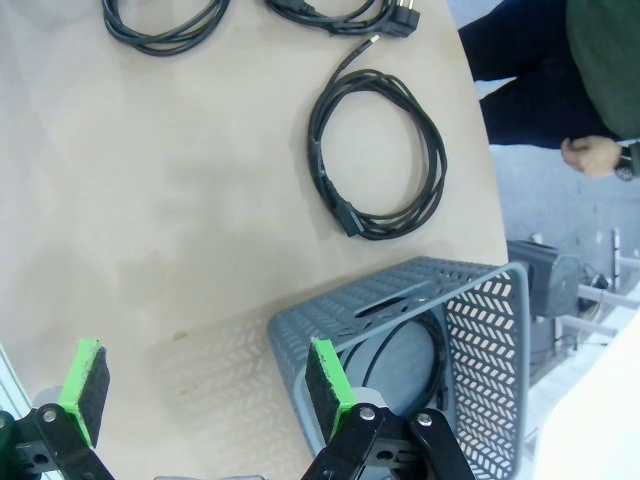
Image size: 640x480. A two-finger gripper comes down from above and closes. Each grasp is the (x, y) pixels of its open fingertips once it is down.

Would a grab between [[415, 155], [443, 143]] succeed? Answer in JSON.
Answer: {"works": true}

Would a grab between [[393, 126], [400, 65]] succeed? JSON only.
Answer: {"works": true}

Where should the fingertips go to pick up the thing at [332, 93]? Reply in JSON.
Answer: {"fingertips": [[309, 218], [355, 186]]}

